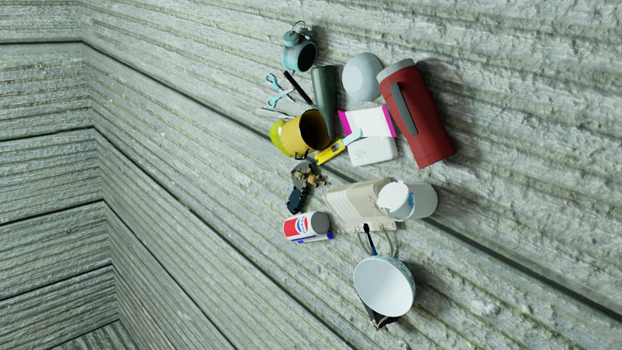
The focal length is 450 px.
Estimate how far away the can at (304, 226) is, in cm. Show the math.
Opposite edges: (283, 229), (330, 223)
True size parallel to the image plane ≈ 12.9 cm
Size in pixels = √((330 − 283)² + (229 − 223)²) = 47 px
Distance = focal length × true size ÷ size in pixels = 450 × 12.9 ÷ 47 = 123.5 cm
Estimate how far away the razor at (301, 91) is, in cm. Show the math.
Opposite edges: (284, 71), (314, 108)
True size parallel to the image plane ≈ 11.4 cm
Size in pixels = √((314 − 284)² + (108 − 71)²) = 48 px
Distance = focal length × true size ÷ size in pixels = 450 × 11.4 ÷ 48 = 106.9 cm
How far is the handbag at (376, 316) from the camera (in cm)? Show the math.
Opposite edges: (357, 294), (399, 317)
True size parallel to the image plane ≈ 11.4 cm
Size in pixels = √((399 − 357)² + (317 − 294)²) = 48 px
Distance = focal length × true size ÷ size in pixels = 450 × 11.4 ÷ 48 = 106.9 cm
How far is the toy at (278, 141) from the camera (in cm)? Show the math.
Opposite edges: (279, 120), (288, 156)
True size parallel to the image plane ≈ 10.3 cm
Size in pixels = √((288 − 279)² + (156 − 120)²) = 37 px
Distance = focal length × true size ÷ size in pixels = 450 × 10.3 ÷ 37 = 125.3 cm
